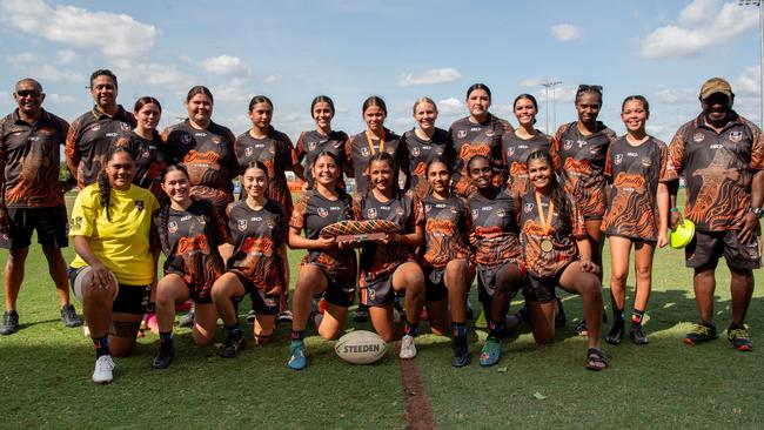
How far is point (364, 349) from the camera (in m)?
4.21
